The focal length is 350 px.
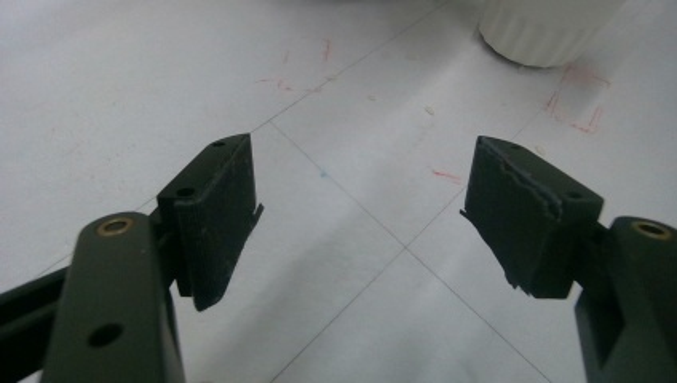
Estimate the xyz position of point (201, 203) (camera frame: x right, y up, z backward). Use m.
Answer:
(-0.030, -0.003, -0.076)

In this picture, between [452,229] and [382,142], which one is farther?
[382,142]

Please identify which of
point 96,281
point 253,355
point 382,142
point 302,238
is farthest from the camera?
point 382,142

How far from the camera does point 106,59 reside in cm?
19.4

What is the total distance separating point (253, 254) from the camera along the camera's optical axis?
14.3cm

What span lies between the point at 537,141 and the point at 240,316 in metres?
0.161

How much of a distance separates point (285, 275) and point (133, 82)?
0.138 meters

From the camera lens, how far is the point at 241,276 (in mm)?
138

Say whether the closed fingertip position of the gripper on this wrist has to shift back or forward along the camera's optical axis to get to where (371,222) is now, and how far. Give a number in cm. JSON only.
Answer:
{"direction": "forward", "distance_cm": 4.3}

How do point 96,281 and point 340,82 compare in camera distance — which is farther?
point 340,82

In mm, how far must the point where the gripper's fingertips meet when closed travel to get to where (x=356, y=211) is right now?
47

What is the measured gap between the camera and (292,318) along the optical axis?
0.131 meters

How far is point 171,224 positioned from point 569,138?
0.186 m

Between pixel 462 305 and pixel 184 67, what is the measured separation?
0.608 feet

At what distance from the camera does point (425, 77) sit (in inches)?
7.63

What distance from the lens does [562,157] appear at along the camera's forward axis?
169 millimetres

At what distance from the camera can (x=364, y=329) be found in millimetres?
130

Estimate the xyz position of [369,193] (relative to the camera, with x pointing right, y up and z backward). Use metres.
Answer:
(0.014, -0.001, -0.158)

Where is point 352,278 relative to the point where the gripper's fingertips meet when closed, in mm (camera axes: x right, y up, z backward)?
(1, -39, -31)

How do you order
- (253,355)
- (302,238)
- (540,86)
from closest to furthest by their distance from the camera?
1. (253,355)
2. (302,238)
3. (540,86)

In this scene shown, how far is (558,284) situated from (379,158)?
0.101m

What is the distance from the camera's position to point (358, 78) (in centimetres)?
19.2

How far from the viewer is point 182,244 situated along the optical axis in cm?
7.8

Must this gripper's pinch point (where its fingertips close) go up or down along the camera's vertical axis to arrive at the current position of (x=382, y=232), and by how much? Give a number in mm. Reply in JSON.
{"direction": "down", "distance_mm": 22}

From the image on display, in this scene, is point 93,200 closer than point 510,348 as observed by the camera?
No

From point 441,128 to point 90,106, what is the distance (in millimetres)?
182

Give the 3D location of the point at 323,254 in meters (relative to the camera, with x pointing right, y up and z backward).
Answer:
(-0.006, -0.026, -0.143)
